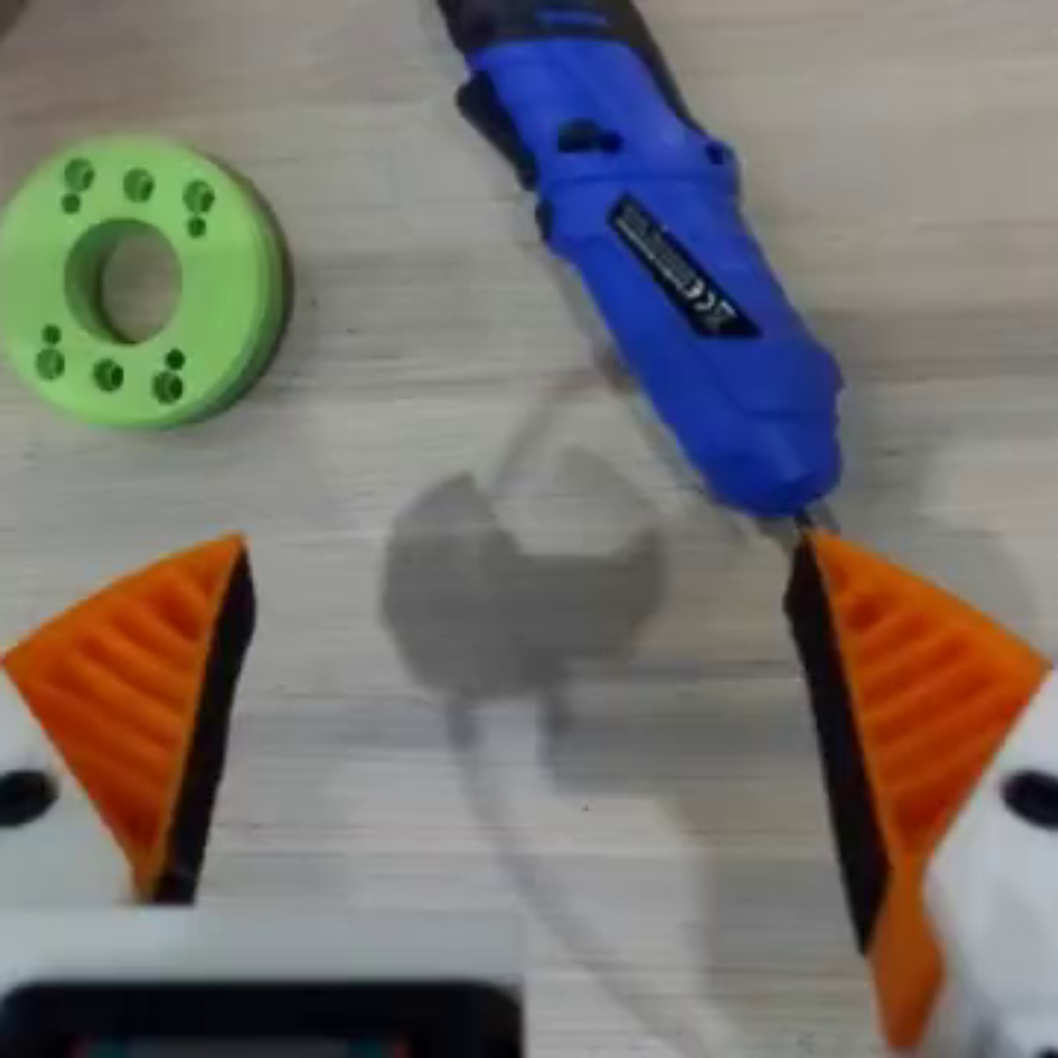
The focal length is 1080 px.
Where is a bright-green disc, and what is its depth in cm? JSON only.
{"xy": [124, 186], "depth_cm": 32.3}
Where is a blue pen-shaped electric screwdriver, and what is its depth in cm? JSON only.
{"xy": [568, 98], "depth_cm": 27.5}
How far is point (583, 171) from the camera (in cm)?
27.1
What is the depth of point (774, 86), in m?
0.318
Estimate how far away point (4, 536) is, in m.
0.357
